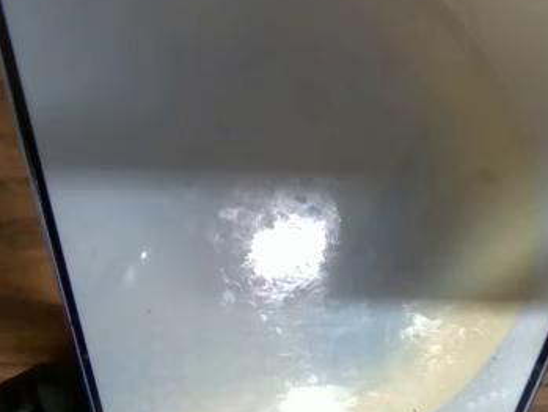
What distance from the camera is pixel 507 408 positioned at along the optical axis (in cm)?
9.5

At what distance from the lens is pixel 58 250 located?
8.3 cm

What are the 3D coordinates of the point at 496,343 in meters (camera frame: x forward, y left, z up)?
(0.086, -0.039, -0.024)

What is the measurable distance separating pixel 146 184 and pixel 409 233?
0.128 feet

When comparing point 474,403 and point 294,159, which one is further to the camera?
point 474,403

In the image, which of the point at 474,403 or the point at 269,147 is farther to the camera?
the point at 474,403

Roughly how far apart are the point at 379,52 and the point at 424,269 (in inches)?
1.38

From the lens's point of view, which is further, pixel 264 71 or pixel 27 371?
pixel 27 371

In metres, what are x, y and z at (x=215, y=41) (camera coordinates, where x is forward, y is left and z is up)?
(0.064, 0.007, 0.020)

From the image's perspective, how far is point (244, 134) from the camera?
6.9 centimetres

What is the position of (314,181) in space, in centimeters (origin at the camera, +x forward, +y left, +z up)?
(7.2, -0.6, 0.3)

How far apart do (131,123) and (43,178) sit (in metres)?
0.017

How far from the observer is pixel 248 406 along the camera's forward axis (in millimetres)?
99

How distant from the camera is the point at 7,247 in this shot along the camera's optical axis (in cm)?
8.4

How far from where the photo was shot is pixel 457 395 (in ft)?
0.309

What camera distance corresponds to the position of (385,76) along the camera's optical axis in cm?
6.4

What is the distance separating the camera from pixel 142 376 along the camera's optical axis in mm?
97

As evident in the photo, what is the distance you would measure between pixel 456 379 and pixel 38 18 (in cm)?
8.8

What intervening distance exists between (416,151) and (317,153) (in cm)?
1.4

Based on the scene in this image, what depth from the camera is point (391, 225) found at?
7.5 cm

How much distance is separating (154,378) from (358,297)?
0.042 meters
